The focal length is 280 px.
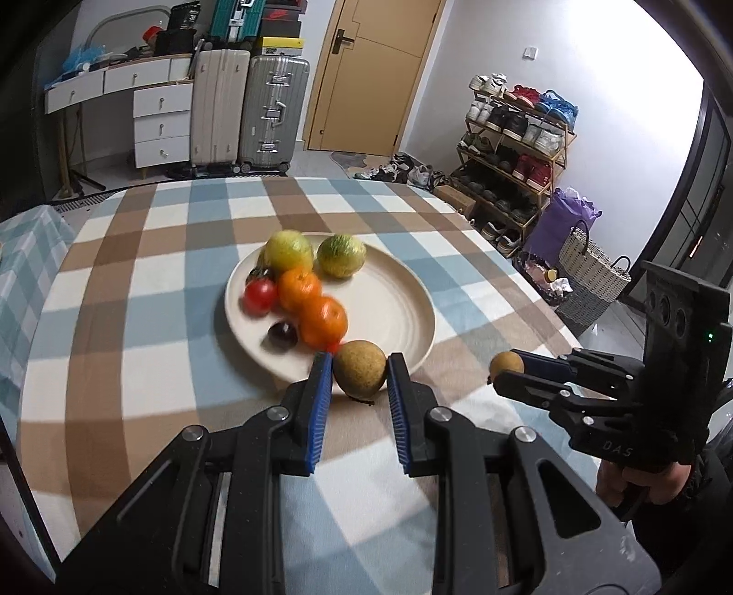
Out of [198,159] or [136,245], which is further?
[198,159]

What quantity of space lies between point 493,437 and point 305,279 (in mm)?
207

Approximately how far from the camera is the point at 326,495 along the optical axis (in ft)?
0.495

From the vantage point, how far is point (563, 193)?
1.162 metres

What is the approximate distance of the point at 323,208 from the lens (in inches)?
17.24

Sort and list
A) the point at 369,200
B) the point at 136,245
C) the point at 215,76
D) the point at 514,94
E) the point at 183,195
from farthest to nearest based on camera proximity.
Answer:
the point at 514,94
the point at 215,76
the point at 369,200
the point at 183,195
the point at 136,245

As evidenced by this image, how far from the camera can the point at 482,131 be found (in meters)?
1.567

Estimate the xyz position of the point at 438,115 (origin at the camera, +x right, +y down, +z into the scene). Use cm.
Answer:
(68.4, -149.1, 205.9)

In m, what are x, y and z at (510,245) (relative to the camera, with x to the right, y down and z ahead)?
(0.890, -0.248, 1.489)

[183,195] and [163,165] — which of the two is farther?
[163,165]

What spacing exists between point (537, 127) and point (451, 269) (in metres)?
1.421

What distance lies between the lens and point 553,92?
3.352 feet

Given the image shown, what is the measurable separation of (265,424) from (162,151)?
5.802 ft

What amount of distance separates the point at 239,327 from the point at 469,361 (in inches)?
8.89

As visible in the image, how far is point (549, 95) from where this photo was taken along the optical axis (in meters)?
1.054

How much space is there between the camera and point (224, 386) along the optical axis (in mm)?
192

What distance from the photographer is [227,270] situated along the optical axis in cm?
28.4

